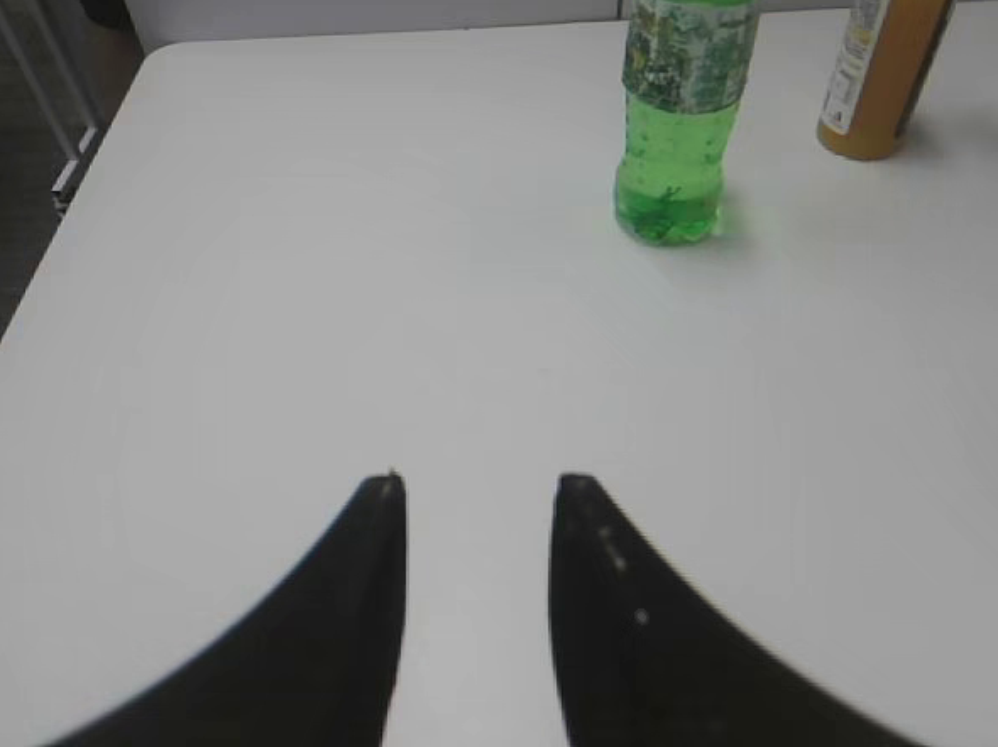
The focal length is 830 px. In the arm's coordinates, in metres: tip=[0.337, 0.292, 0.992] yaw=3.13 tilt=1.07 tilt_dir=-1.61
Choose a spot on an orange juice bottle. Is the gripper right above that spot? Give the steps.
Orange juice bottle: at (902, 12)
Going straight down, the gripper lands: below the image
Offset right in the image ≈ 0.235 m
Offset up in the image ≈ 0.362 m
Image right, in the arm's axes = (cos(yaw), sin(yaw)) = (cos(3.13), sin(3.13)) = (-1.000, 0.012)
Image up, in the arm's axes = (-sin(yaw), cos(yaw)) = (-0.012, -1.000)
Move = offset right × image right + offset up × image up = 0.235 × (-1.000, 0.012) + 0.362 × (-0.012, -1.000) = (-0.239, -0.359) m
Goal = tip + move = (0.337, 0.292) + (-0.239, -0.359) = (0.098, -0.067) m
Distance to move = √((-0.239)² + (-0.359)²) = 0.431 m
Lined up (within 0.02 m)? 0.431 ≥ 0.02, so no
